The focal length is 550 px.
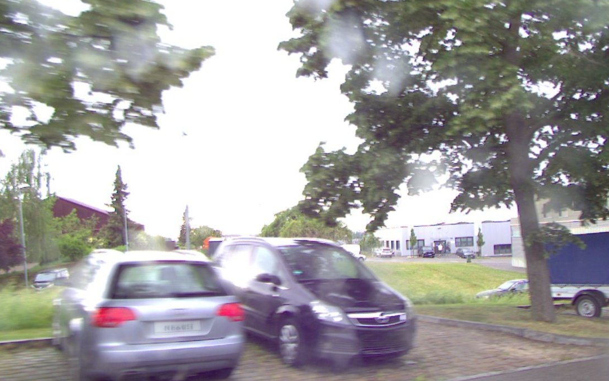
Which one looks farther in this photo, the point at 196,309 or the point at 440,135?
the point at 440,135

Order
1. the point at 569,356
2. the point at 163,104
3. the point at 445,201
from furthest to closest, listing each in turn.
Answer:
the point at 445,201 > the point at 569,356 > the point at 163,104

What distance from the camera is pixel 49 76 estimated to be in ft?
14.8

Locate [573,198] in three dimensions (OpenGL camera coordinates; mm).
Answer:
(5012, -158, -10353)

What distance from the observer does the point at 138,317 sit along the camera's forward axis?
5082mm

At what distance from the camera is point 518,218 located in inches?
436

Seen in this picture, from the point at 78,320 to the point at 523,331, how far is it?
23.8ft

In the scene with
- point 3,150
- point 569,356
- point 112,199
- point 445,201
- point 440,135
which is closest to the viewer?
point 569,356

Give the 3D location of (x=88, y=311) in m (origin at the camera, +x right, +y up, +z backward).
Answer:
(-2.05, -1.09, -5.06)

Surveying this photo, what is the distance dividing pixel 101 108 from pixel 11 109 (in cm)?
195

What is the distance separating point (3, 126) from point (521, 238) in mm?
8705

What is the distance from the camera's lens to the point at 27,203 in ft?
147

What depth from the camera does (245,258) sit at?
561 centimetres

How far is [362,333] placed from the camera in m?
6.31

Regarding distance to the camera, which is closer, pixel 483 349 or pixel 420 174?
pixel 483 349

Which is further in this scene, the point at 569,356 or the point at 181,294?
the point at 569,356

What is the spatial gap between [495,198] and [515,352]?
5.45 metres

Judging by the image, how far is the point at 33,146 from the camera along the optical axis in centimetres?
671

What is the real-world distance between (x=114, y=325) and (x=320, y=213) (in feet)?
22.8

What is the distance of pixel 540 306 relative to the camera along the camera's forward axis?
1059 centimetres

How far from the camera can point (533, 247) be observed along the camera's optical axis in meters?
10.8

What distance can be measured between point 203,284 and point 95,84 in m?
2.03

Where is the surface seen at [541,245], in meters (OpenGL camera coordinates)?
(5.53, -1.25, -12.80)
